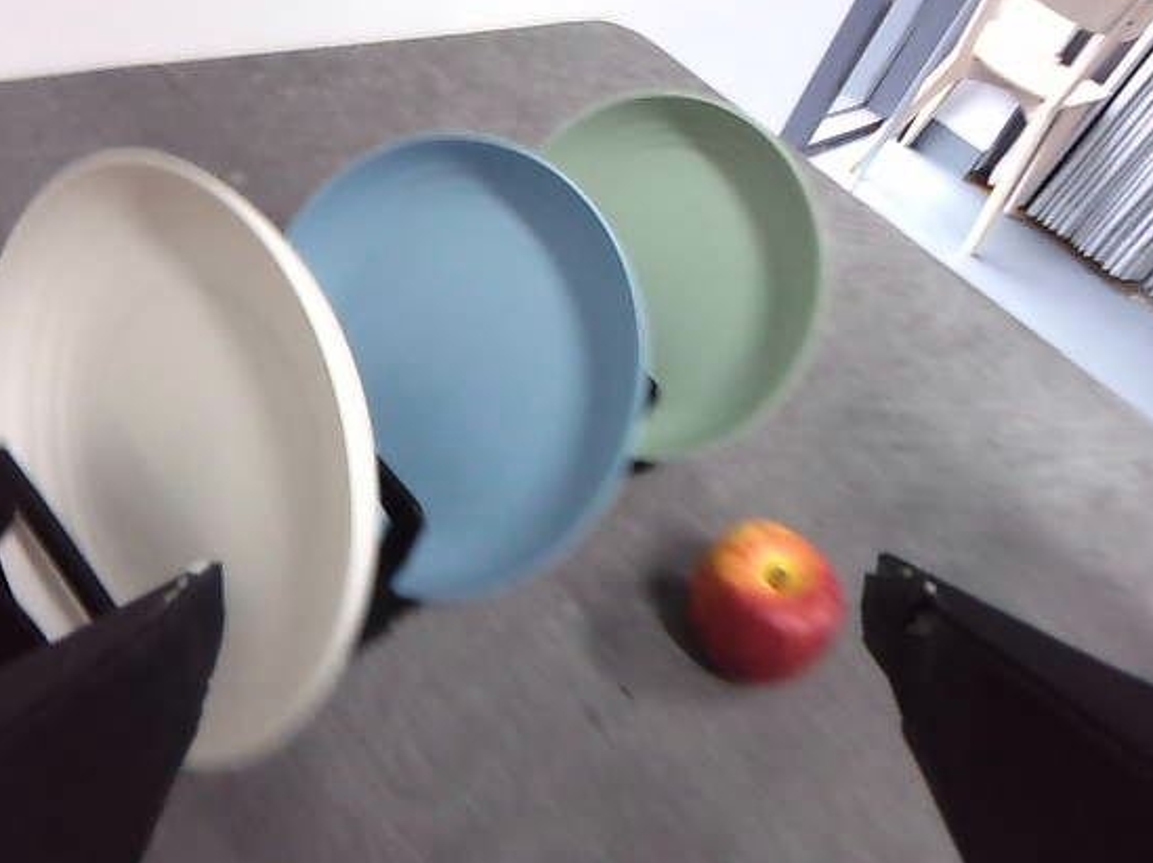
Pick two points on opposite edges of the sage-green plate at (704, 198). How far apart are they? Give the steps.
Physical size ≈ 19.2 cm
Edges: (653, 95), (754, 422)
Size in pixels = √((754 − 653)² + (422 − 95)²) = 342 px
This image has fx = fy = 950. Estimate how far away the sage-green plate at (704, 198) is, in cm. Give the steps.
Distance from the camera = focal length × physical size / size in pixels = 950 × 19.2 / 342 = 53.3 cm
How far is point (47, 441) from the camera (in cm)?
39.0
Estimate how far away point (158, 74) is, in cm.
67.5
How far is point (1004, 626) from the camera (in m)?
0.108
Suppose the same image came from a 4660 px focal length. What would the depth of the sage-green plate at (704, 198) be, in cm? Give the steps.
Distance from the camera = focal length × physical size / size in pixels = 4660 × 19.2 / 342 = 261.6 cm
